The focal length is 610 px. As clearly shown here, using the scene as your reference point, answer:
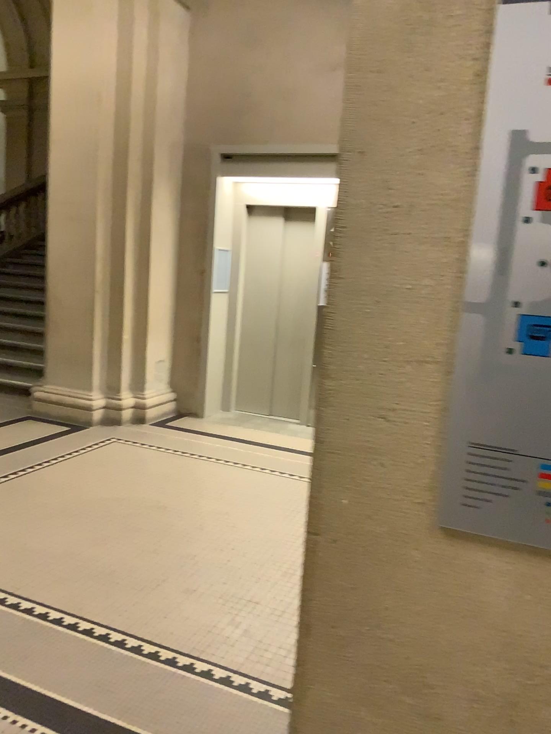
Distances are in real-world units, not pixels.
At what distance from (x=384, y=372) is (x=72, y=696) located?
1.89 m

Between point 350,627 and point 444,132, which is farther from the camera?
point 350,627

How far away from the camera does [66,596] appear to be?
276 cm

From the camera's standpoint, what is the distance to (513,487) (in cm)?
86

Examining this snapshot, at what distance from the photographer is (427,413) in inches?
35.6

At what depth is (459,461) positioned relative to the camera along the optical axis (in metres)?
0.89

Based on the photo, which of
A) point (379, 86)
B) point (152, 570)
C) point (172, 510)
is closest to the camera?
point (379, 86)

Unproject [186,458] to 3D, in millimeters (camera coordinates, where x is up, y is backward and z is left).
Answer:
(-793, -4852, 697)

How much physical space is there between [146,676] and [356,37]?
7.29 feet

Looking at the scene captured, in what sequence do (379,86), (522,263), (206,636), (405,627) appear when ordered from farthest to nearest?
(206,636) > (405,627) > (379,86) > (522,263)

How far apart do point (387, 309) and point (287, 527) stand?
2.96 meters

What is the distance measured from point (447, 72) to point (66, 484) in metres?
3.86

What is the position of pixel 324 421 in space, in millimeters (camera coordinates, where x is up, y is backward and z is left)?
(-99, -968, -79)

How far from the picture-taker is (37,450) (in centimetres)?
477

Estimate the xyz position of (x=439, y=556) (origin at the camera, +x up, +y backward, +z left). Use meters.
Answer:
(-0.30, -0.92, -0.25)

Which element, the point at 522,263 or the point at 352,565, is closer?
the point at 522,263

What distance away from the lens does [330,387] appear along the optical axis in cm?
96

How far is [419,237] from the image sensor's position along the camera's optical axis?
2.90ft

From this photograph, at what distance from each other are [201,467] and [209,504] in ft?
2.43

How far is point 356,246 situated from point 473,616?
0.58 meters

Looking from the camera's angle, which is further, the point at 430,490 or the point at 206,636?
the point at 206,636

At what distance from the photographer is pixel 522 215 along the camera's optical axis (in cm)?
82

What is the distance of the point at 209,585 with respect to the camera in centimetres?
295
